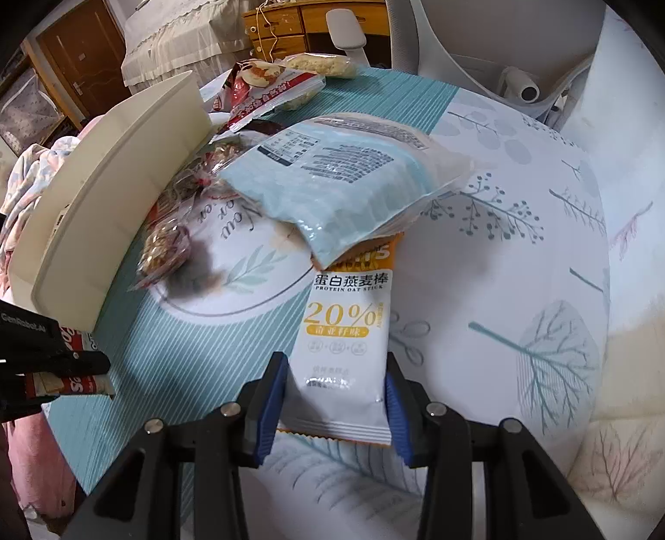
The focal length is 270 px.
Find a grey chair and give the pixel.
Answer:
(483,43)

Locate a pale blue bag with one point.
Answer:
(344, 181)

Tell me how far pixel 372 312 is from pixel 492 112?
311 mm

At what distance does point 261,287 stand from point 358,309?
79mm

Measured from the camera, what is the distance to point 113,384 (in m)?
0.155

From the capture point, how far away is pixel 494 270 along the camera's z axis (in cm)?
16.1

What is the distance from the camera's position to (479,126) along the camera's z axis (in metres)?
0.231

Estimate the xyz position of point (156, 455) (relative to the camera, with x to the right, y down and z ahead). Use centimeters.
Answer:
(-4.9, 5.0, 4.7)

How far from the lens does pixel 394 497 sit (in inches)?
4.28

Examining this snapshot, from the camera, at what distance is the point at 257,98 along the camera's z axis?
20.1cm

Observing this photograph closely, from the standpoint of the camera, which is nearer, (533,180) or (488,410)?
(488,410)

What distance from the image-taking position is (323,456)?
126mm

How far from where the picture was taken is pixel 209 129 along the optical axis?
272mm

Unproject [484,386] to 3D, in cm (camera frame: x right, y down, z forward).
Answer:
(9.3, 6.9, 13.1)

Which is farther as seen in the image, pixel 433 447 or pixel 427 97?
pixel 427 97

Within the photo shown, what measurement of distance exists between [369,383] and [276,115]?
29.8cm

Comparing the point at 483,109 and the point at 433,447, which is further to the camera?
the point at 483,109

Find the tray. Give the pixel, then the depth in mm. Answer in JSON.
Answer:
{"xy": [115, 199], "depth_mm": 178}

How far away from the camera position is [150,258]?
0.533 feet
